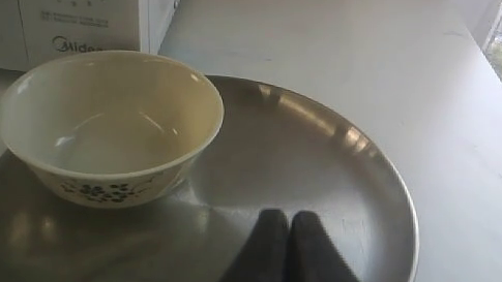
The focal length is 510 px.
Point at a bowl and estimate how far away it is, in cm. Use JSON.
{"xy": [110, 126], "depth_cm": 37.4}
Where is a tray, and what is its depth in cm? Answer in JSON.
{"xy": [351, 167], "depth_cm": 37.9}
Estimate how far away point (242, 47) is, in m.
0.533
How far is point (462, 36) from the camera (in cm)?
62.1
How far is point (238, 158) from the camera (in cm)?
37.6
